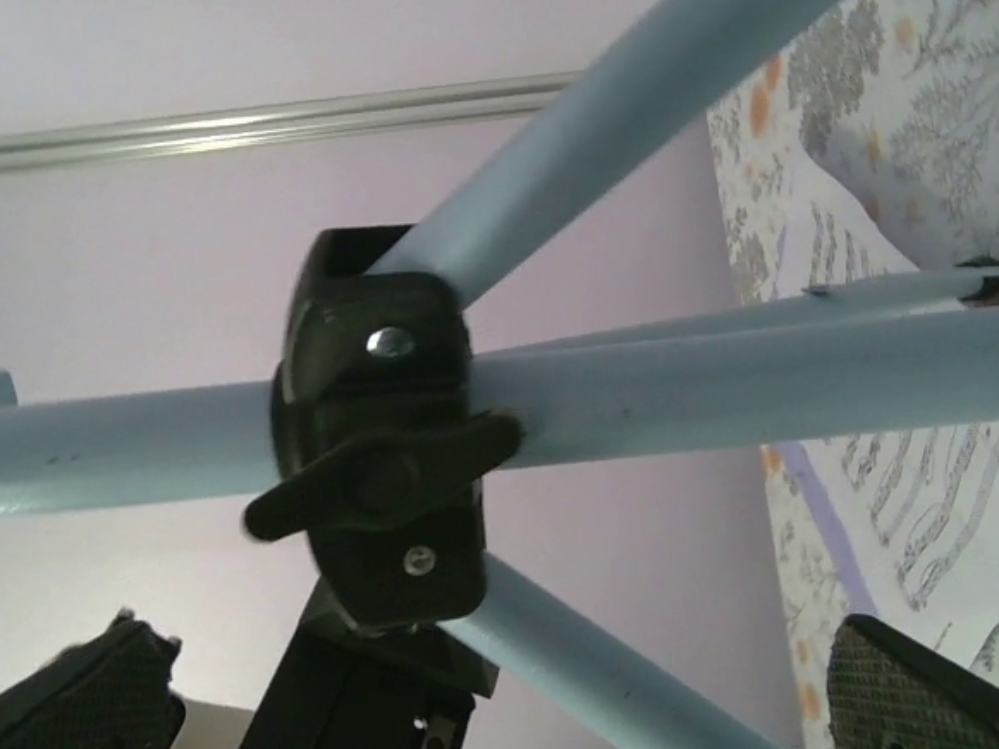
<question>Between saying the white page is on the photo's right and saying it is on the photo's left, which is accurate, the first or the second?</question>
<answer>the first</answer>
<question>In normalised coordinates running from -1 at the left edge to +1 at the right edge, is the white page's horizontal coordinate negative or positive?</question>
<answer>positive</answer>
